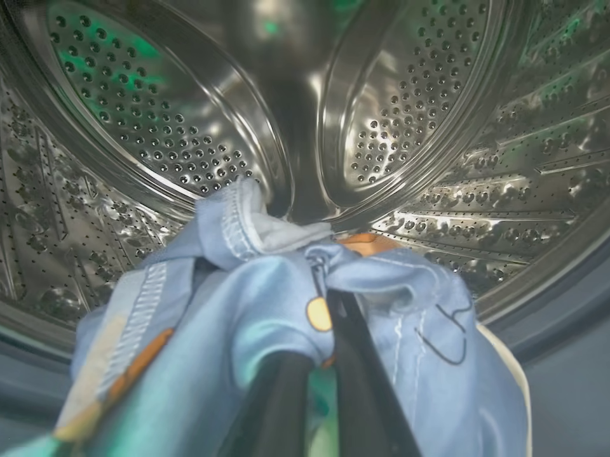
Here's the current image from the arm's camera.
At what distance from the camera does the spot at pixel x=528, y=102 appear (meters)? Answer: approx. 0.265 meters
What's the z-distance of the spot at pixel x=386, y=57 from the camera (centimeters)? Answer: approx. 29.6 centimeters
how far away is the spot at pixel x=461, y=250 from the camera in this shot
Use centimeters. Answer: approx. 30.1 centimeters
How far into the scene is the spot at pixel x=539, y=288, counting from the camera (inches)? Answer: approx. 6.1 inches
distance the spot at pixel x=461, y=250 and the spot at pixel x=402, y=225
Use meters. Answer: approx. 0.078 meters
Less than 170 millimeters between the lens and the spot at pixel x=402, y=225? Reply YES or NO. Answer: NO
